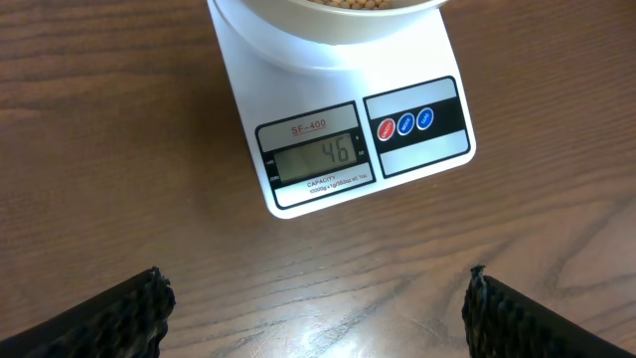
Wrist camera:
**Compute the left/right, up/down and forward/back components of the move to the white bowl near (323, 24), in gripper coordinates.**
It's 2 mm right, 71 mm up and 85 mm forward in the gripper's frame.

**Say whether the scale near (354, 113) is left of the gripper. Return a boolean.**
false

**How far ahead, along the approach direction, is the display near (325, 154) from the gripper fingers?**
124 mm forward.

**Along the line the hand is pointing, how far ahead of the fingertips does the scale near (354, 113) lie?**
Around 137 mm to go.

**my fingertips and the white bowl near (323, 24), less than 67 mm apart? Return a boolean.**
false

